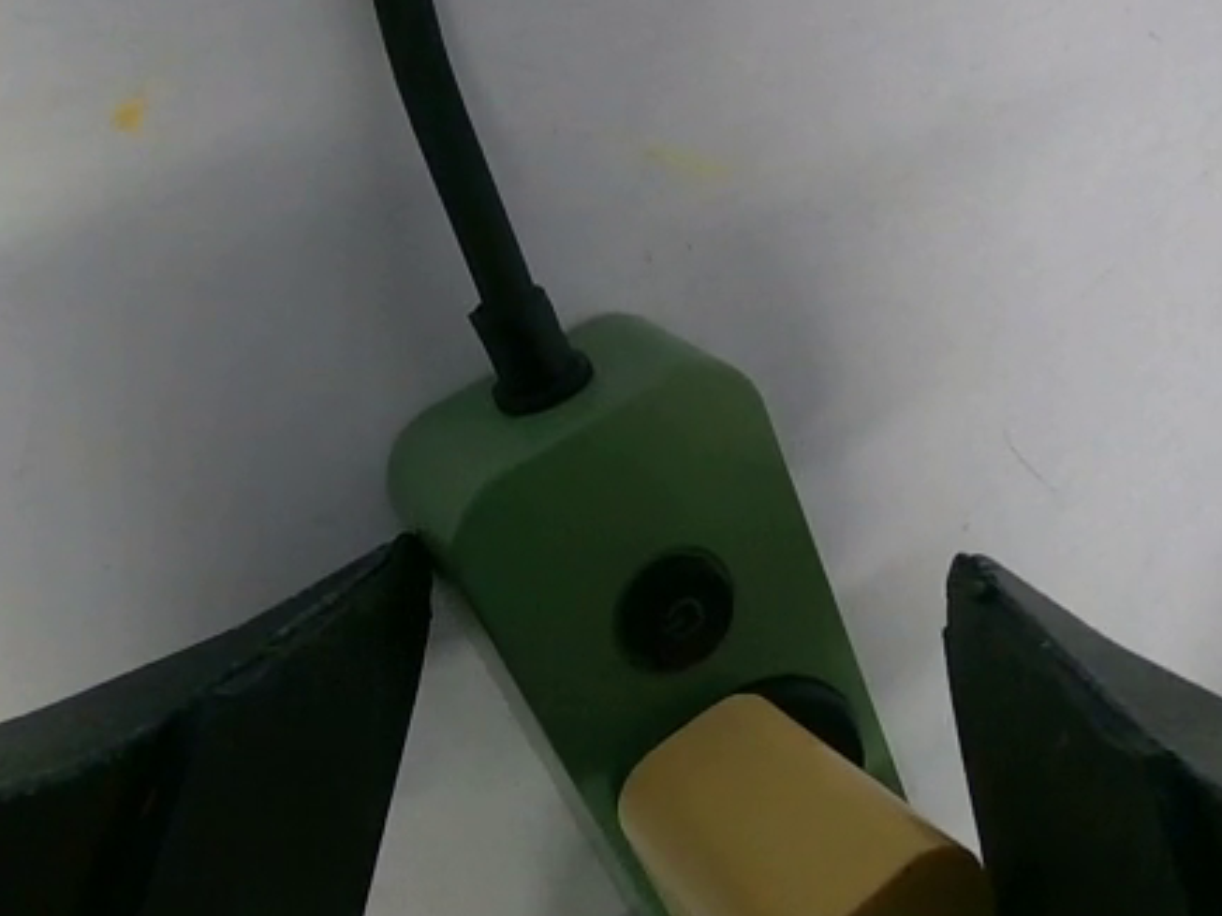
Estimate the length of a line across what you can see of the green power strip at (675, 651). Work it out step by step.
True span: about 4.4 cm
Endpoints: (539, 732), (822, 565)
Span in pixels = sqrt((822 - 539)^2 + (732 - 565)^2) = 329 px
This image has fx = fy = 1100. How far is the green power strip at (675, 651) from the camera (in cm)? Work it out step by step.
Depth = focal length * true span / span in pixels = 1100 * 4.4 / 329 = 14.7 cm
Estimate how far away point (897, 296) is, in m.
0.186
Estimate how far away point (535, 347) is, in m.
0.136
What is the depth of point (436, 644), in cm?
16.1
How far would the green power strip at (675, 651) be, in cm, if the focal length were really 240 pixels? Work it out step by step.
Depth = focal length * true span / span in pixels = 240 * 4.4 / 329 = 3.2 cm
